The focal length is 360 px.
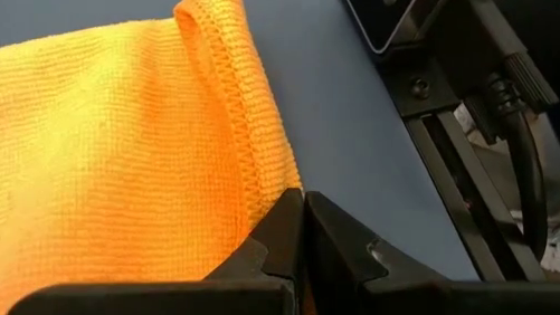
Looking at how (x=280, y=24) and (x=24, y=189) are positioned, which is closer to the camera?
(x=24, y=189)

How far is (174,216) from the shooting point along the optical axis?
0.104 metres

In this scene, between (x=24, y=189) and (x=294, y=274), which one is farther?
(x=24, y=189)

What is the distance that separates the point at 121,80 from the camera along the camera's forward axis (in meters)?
0.110

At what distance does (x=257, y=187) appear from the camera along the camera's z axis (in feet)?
0.326

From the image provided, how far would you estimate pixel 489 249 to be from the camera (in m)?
0.112

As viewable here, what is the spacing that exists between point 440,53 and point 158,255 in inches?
4.05

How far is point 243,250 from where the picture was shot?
7.0cm

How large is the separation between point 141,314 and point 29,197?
0.279 ft

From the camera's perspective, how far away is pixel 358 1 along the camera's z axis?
131mm

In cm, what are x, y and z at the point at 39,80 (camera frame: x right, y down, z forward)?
(-7.8, -2.5, 11.4)

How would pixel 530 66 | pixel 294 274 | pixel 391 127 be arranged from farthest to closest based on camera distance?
pixel 391 127, pixel 530 66, pixel 294 274

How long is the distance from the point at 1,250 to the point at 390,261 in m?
0.099

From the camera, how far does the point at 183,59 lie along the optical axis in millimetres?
120

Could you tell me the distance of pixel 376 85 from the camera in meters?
0.133

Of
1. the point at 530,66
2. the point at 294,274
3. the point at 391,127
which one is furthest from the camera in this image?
the point at 391,127

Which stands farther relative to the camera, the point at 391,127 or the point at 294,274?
the point at 391,127

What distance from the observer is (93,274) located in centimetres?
9.1

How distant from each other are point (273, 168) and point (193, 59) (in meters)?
0.049

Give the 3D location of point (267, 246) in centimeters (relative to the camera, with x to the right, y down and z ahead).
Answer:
(-0.2, 1.7, 7.1)

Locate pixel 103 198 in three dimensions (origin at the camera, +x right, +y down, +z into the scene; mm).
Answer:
(-48, 11, 97)

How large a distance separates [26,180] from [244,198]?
64 millimetres

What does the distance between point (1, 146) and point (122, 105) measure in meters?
0.041
